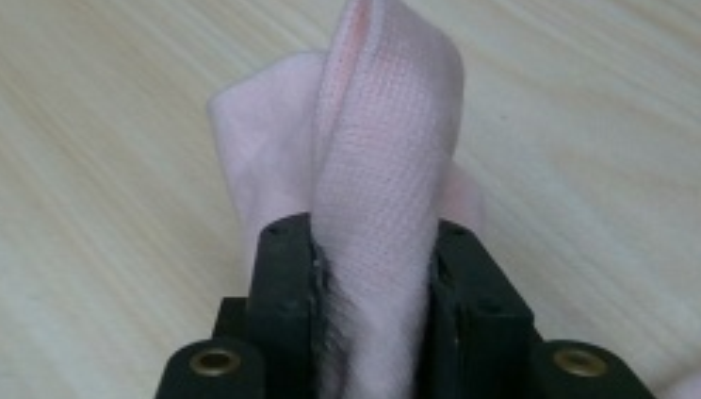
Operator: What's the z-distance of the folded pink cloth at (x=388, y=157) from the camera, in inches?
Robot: 3.3 in.
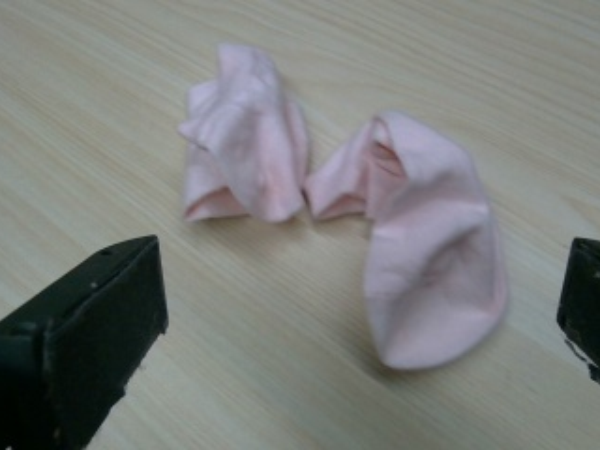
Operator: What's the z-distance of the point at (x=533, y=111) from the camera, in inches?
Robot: 8.1 in.
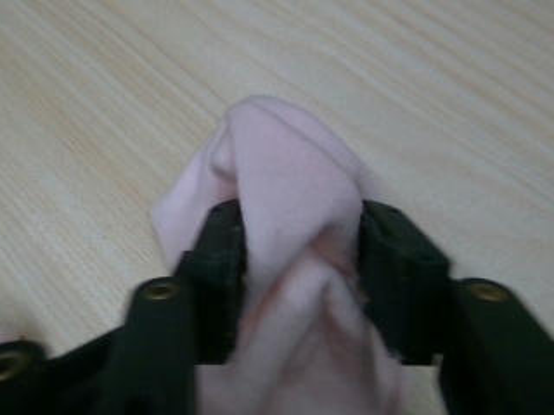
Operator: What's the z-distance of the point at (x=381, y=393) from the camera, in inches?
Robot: 3.5 in.
